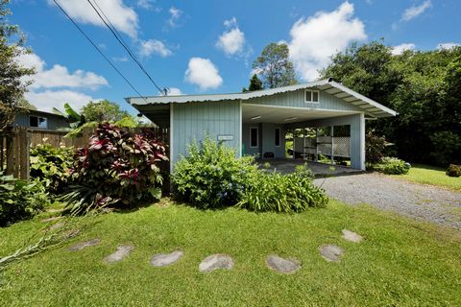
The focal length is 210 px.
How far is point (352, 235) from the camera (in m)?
3.683
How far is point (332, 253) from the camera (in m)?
3.182
